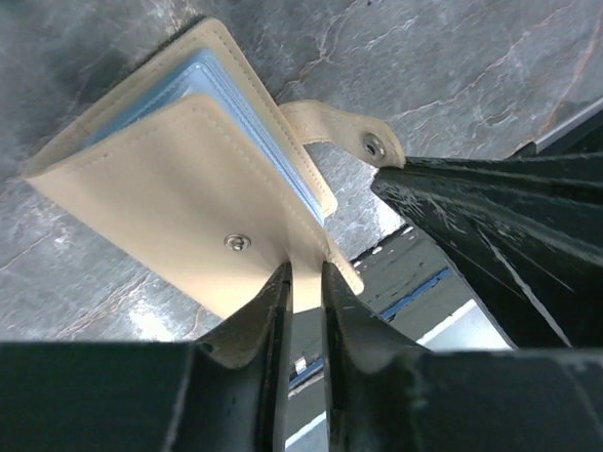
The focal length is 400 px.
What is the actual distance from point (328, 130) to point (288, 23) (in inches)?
1.72

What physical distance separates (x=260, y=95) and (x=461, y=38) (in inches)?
4.52

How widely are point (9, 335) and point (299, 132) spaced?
5.54 inches

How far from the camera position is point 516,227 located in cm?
10.6

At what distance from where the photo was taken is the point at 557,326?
11.7 centimetres

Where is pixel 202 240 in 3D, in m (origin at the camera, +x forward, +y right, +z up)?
(0.131, -0.032, -0.005)

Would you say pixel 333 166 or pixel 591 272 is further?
pixel 333 166

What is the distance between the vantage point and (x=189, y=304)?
19.5 cm

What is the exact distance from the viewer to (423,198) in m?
0.13

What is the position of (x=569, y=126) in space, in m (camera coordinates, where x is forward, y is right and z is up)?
(0.287, 0.197, 0.073)

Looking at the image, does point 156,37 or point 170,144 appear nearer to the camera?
point 170,144

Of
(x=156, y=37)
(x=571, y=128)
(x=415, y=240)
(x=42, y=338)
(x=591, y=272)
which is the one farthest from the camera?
(x=571, y=128)

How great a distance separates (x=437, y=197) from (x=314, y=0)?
3.63 inches

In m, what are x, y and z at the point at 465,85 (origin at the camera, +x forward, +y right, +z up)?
(0.215, 0.089, 0.077)

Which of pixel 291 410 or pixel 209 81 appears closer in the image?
pixel 209 81

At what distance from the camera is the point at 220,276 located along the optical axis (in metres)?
0.14

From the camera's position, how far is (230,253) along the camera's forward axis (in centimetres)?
13.5

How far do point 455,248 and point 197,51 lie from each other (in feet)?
0.37

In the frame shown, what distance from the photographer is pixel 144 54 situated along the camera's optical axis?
0.14 m

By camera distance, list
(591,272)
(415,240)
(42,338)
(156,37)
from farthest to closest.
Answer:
(415,240) → (42,338) → (156,37) → (591,272)

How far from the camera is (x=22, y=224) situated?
0.14 metres

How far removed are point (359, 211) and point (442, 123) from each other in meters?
0.07

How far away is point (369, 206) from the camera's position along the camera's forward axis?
0.733 feet
